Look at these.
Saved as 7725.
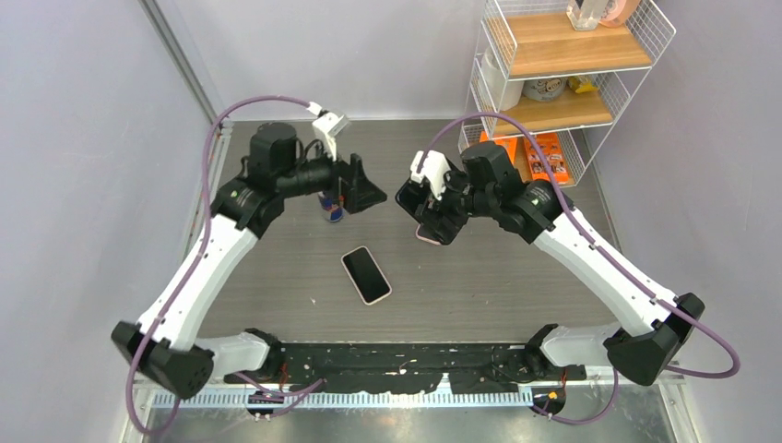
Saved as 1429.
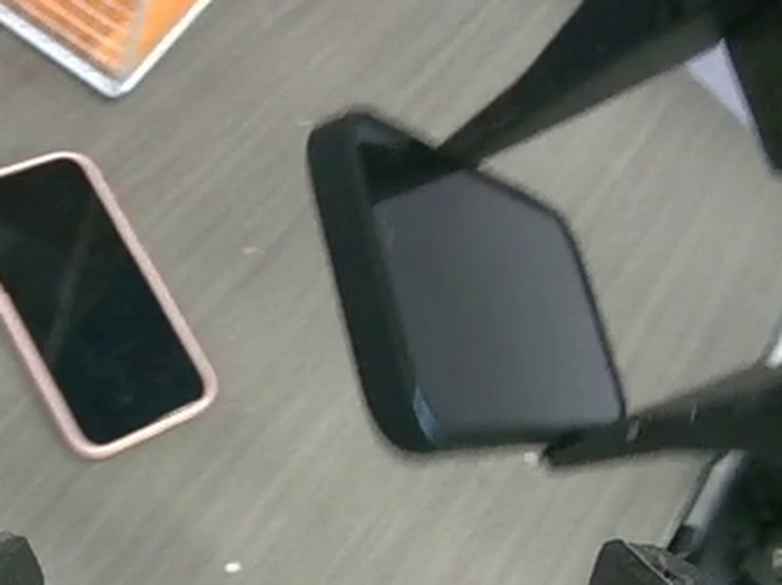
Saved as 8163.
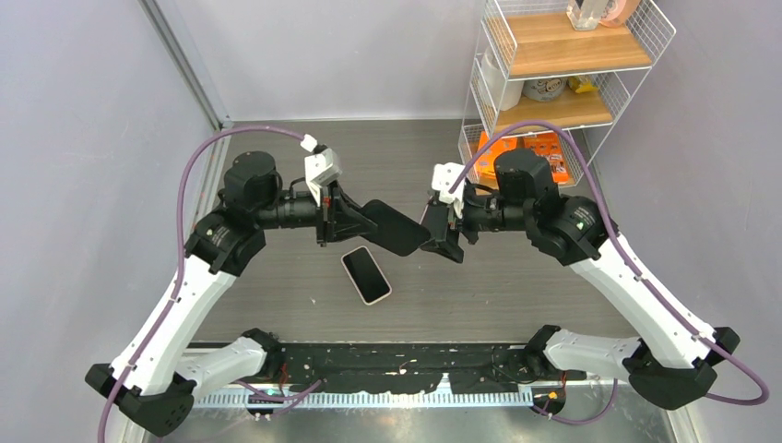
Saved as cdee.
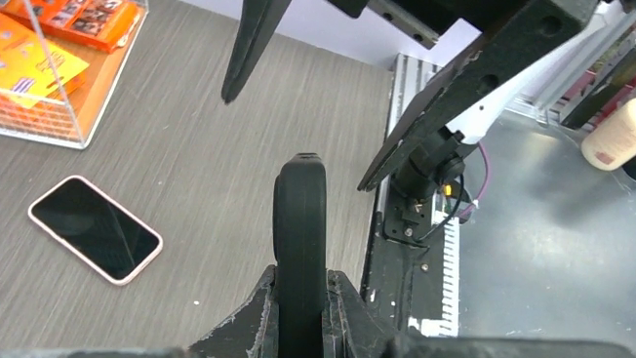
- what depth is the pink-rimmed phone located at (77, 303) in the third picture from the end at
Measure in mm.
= 488
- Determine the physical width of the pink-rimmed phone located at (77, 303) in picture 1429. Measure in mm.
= 75
